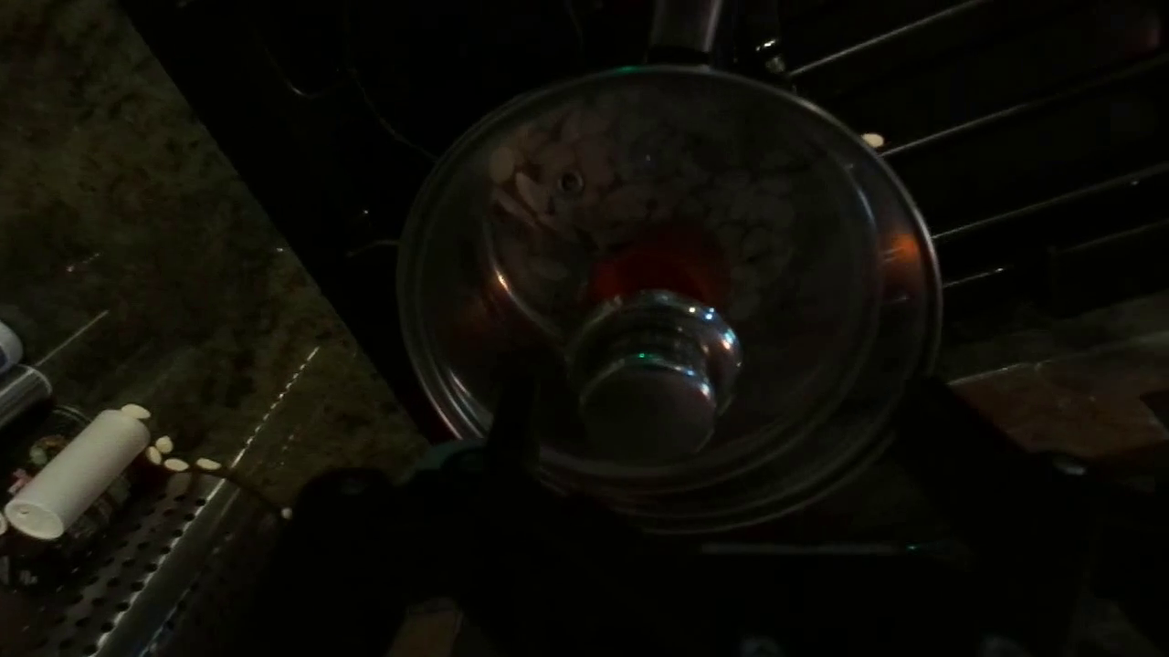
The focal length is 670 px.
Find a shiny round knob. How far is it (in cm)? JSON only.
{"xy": [655, 359], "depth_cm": 20.2}
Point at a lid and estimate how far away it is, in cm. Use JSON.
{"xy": [643, 252], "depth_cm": 29.2}
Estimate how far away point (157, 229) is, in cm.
42.6
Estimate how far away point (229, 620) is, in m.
0.498
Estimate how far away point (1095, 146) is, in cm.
34.1
